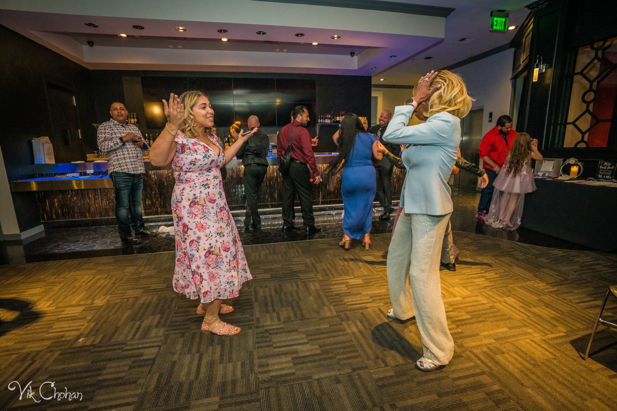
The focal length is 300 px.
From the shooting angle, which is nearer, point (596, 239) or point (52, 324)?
point (52, 324)

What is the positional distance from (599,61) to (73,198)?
8023 mm

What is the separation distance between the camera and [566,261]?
10.4 feet

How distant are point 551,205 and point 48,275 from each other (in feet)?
20.1

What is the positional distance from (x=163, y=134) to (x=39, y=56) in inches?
212

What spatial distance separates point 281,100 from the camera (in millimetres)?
7820

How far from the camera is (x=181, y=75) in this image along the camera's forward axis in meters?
7.27

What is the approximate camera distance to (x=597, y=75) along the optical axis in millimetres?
4113

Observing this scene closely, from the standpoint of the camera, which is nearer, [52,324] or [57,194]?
[52,324]

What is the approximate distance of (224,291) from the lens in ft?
6.48

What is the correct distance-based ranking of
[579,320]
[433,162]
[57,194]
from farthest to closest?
[57,194], [579,320], [433,162]

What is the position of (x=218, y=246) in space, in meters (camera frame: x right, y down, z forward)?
(-0.58, 0.27, 1.91)

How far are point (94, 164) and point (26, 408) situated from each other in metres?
4.19

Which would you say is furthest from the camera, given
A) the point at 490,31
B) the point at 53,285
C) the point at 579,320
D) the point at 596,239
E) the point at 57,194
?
the point at 490,31

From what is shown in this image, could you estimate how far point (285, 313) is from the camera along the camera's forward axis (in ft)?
7.53

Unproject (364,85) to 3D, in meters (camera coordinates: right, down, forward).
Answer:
(1.57, -3.36, 8.30)

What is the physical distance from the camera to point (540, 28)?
4.84 metres

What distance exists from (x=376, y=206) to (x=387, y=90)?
7767 millimetres

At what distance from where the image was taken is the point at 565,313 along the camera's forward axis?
225 centimetres

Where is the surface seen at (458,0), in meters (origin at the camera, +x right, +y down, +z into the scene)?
(2.42, -3.31, 4.79)

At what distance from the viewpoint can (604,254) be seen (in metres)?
3.37

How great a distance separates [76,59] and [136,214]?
4286mm
